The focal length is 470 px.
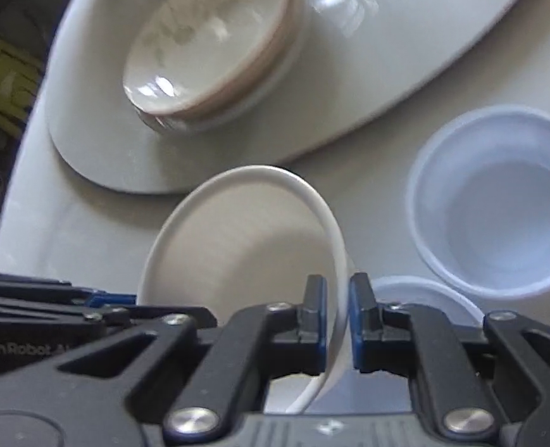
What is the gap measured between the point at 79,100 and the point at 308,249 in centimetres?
51.1

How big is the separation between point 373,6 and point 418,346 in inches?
14.20

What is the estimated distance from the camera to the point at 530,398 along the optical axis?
0.064 meters

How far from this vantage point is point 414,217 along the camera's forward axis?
0.889ft

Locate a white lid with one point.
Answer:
(421, 295)

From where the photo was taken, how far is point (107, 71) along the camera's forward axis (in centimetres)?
56.1

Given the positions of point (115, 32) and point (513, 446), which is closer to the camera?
point (513, 446)

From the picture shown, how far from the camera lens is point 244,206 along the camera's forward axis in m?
0.183

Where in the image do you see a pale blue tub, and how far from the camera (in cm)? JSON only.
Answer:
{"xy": [509, 206], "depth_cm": 28.3}

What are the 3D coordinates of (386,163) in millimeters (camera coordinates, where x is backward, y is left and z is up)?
(-339, -82, 44)

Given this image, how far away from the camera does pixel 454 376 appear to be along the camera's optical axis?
0.226 ft

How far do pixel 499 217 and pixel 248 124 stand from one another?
0.716 feet

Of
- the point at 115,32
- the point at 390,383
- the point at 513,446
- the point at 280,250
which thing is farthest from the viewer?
the point at 115,32

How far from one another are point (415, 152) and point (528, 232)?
10.3 cm

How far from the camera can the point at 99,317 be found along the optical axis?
169mm

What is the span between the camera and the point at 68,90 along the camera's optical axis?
60.1cm

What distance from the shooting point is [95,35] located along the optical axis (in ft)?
2.047

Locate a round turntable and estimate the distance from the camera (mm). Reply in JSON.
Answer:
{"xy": [389, 67], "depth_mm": 341}

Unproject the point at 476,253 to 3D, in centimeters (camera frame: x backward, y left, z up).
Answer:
(-28.5, -13.0, -2.2)

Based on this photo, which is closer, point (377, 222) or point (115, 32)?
point (377, 222)
